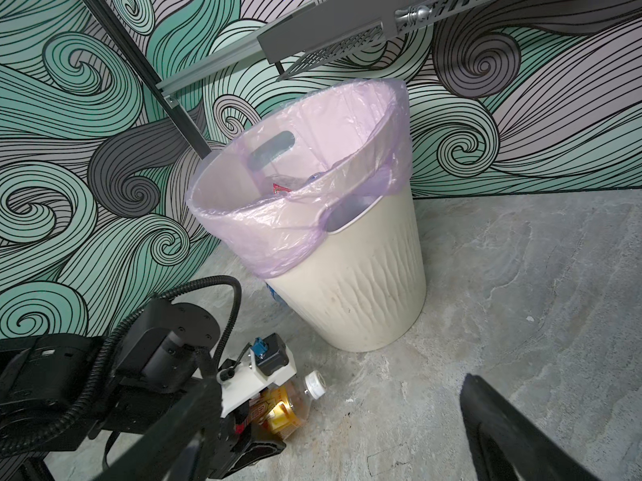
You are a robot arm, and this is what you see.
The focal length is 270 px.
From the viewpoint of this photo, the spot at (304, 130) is 43.9 cm away.
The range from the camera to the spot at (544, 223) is 43.6 cm.
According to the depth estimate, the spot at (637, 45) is 32.4 cm from the camera.
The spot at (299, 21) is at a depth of 34.3 cm.
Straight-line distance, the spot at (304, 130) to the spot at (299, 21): 13.4 cm.
